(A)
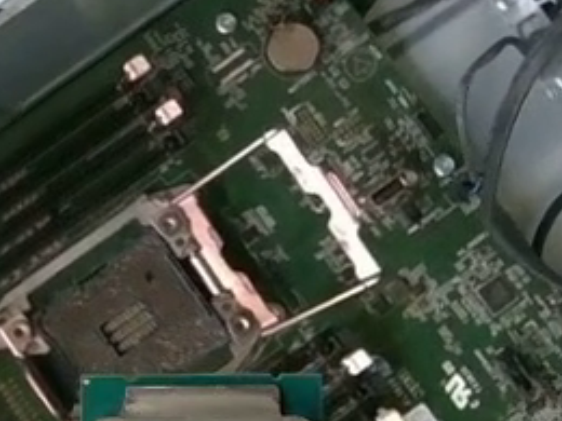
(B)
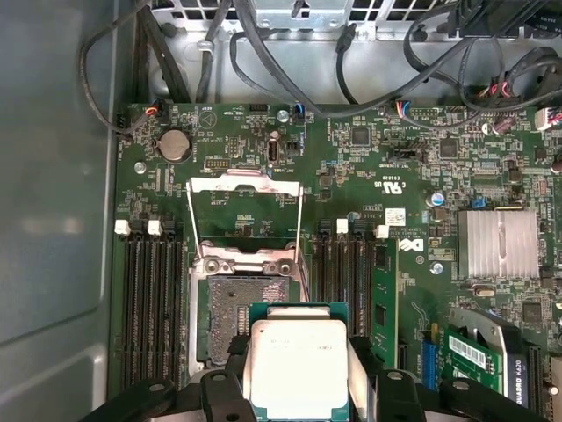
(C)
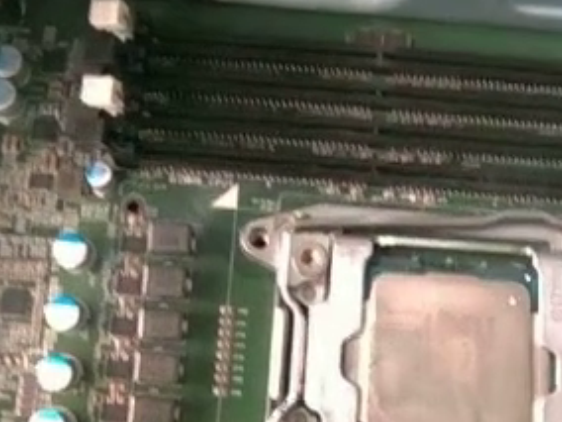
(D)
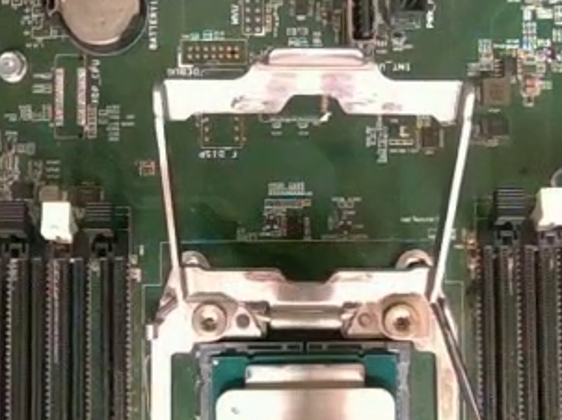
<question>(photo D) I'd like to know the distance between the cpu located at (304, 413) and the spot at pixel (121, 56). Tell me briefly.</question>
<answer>Somewhere around 9.9 centimetres.</answer>
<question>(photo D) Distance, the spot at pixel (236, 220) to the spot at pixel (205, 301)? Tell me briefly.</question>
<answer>Just about 2.2 centimetres.</answer>
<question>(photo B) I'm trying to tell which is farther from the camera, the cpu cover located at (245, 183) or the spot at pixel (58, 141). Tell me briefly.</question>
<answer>The cpu cover located at (245, 183).</answer>
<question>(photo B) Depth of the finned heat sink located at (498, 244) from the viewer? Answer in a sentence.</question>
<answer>Its depth is about 21.2 centimetres.</answer>
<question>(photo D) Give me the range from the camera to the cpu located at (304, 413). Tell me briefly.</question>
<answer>Estimated at 17.5 centimetres.</answer>
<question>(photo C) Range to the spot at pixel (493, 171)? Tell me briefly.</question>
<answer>20.0 centimetres from the camera.</answer>
